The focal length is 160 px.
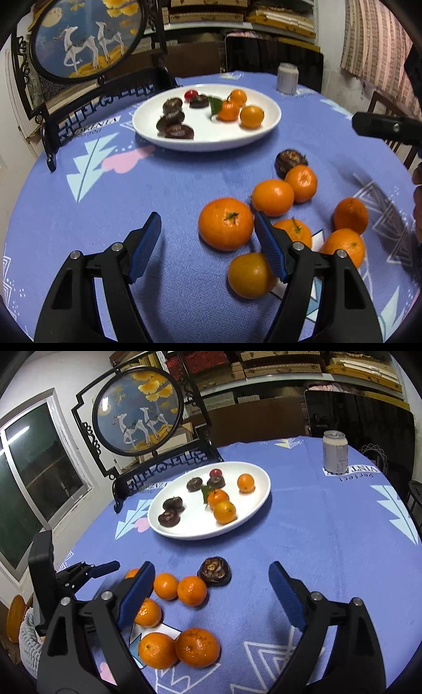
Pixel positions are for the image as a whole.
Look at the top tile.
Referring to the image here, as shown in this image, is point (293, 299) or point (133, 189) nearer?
point (293, 299)

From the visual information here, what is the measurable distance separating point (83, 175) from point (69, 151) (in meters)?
0.123

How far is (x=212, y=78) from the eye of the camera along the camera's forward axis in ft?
1.700

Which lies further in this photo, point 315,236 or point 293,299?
point 315,236

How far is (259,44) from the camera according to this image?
2.700 feet

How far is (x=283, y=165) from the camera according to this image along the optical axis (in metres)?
0.178

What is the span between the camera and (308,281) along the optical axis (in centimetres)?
4.8

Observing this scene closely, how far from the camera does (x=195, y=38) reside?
87.5 centimetres

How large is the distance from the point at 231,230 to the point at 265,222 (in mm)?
24

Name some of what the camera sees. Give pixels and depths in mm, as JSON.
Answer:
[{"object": "large orange", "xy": [225, 224], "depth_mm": 110}, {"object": "white plate", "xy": [205, 147], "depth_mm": 185}]

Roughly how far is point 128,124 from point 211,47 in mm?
974

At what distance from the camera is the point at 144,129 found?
0.765 ft

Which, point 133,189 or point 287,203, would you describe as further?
point 133,189

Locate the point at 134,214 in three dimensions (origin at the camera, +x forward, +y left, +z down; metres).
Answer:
(0.155, 0.079, 0.045)

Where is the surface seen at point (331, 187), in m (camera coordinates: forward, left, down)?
(0.165, -0.158, 0.020)

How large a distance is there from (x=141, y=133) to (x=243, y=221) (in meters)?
0.166

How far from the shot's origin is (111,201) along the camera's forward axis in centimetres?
16.7

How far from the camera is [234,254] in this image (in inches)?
4.93
